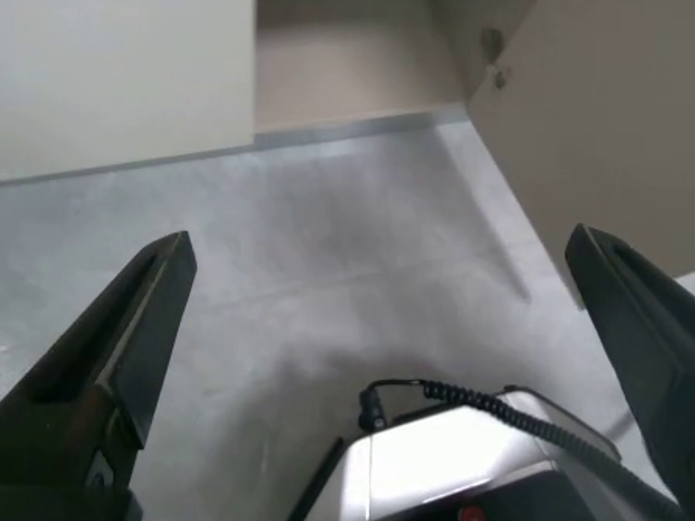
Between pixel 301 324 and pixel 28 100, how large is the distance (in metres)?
0.46

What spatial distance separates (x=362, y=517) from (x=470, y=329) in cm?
41.6

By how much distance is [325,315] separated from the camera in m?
0.81

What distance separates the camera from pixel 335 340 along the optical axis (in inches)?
31.68

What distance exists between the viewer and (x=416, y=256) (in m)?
0.86

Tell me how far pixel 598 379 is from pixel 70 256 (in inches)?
34.94

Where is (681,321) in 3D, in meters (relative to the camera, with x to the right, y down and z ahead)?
(0.066, 0.012, 0.100)

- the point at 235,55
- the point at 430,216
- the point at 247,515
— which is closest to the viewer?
the point at 235,55

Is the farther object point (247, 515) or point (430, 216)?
point (430, 216)

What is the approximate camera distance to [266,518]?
0.72m

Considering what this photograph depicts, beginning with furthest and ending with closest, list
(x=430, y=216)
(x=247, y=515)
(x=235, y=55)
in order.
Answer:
(x=430, y=216)
(x=247, y=515)
(x=235, y=55)

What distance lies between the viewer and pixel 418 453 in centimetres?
56.0

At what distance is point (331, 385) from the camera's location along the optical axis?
0.79 m

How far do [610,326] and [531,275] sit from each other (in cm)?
84.5

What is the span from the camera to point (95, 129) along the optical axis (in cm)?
57.9

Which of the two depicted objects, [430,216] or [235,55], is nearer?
[235,55]

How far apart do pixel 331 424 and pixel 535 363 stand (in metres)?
0.37

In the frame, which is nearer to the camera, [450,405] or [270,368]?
[450,405]

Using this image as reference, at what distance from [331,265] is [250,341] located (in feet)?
0.57

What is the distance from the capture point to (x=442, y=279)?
86.7 centimetres

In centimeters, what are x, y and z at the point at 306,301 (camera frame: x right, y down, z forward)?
(-6.5, 6.4, 80.4)

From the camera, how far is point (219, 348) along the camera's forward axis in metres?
0.76

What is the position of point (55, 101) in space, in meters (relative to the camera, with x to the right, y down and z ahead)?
(-0.299, -0.163, 0.520)
